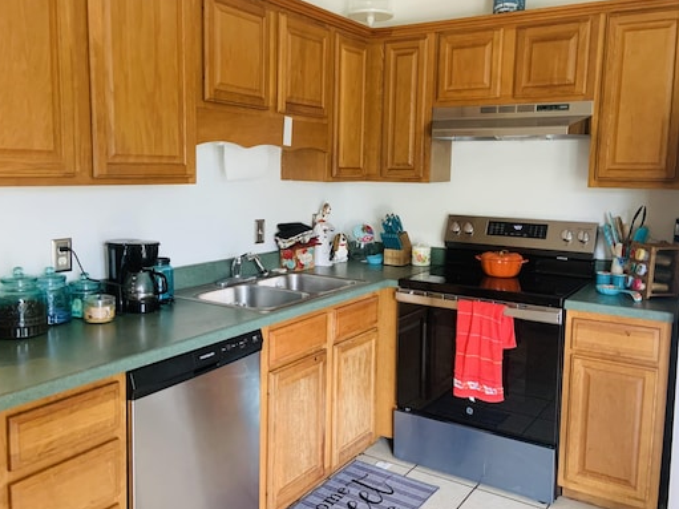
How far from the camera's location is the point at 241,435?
2.30m

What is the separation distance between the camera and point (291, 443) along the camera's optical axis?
2625mm

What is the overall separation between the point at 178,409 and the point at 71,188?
0.92 meters

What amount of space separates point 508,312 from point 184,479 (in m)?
1.53

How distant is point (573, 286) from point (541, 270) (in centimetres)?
34

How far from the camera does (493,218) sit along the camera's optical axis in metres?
3.47

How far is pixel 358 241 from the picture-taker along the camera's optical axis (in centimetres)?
372

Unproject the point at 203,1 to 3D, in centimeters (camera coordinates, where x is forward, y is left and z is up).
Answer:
(236, 51, 95)

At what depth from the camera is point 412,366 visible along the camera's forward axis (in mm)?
3149

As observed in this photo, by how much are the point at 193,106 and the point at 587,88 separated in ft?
5.82

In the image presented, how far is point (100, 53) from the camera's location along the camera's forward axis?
2.01 m

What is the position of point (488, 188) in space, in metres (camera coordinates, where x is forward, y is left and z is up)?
(3.50, -0.82, 0.37)

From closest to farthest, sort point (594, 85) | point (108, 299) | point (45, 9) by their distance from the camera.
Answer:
point (45, 9) → point (108, 299) → point (594, 85)

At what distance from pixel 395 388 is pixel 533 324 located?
2.64ft

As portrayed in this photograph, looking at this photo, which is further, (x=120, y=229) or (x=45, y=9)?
(x=120, y=229)

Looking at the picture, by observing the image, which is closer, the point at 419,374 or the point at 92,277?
the point at 92,277

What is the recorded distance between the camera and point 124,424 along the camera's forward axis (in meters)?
1.85

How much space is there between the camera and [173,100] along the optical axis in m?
2.28

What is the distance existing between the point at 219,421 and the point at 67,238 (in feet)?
2.86

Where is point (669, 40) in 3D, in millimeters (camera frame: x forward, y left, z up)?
(2712, -1400, 910)

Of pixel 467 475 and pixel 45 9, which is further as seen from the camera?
pixel 467 475

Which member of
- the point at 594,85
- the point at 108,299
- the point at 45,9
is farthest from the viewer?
the point at 594,85

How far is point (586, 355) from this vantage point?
2.73 metres
